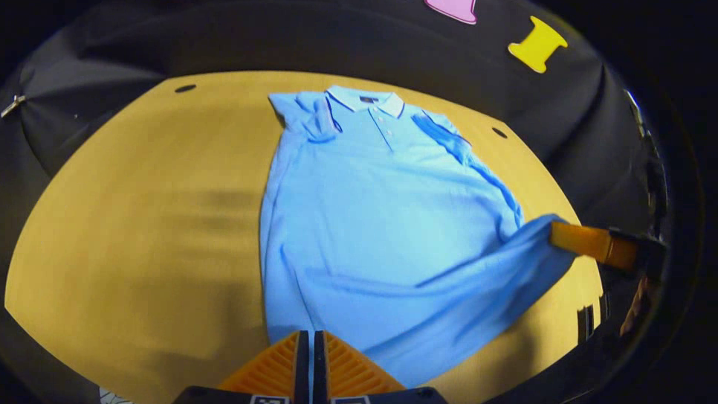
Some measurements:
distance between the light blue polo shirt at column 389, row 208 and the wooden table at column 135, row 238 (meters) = 0.27
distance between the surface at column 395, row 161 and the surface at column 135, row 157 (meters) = 0.37
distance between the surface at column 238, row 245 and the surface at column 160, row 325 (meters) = 0.11
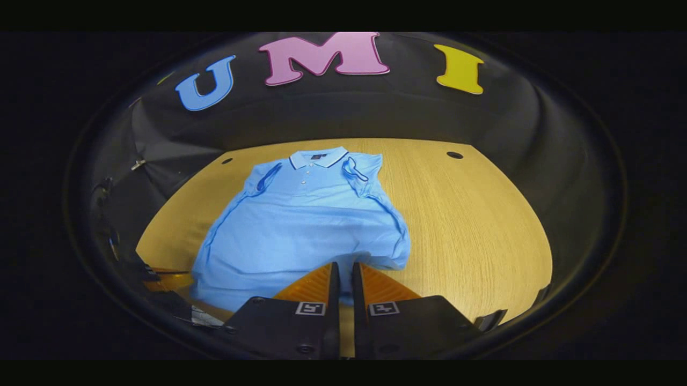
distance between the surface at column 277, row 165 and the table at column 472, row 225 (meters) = 0.53
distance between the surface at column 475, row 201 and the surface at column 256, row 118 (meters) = 0.80
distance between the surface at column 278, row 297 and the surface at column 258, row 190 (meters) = 0.35
